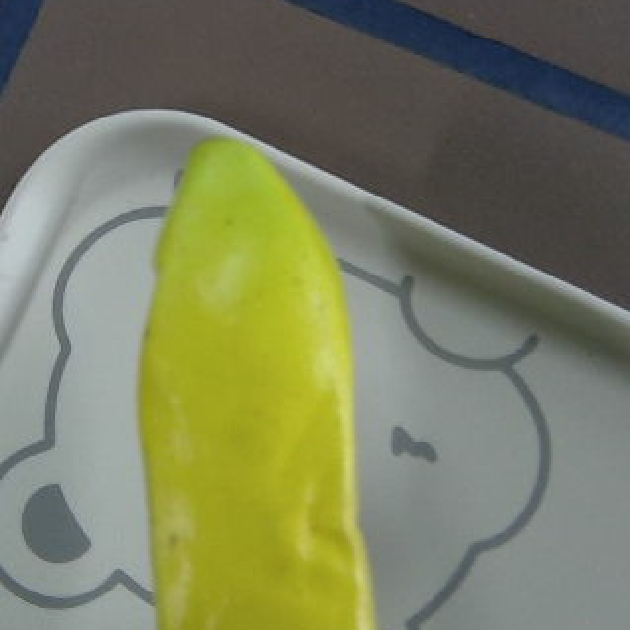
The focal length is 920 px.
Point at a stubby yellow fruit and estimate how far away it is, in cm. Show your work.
Location: (249, 435)
Endpoints: (140, 417), (353, 401)
Apparent span = √((353 - 140)² + (417 - 401)²) = 214 px
True span ≈ 3.3 cm
Distance from the camera = focal length × true span / apparent span = 920 × 3.3 / 214 = 14.2 cm
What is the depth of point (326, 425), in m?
0.13
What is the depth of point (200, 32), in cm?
21.1
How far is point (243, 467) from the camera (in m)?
0.13
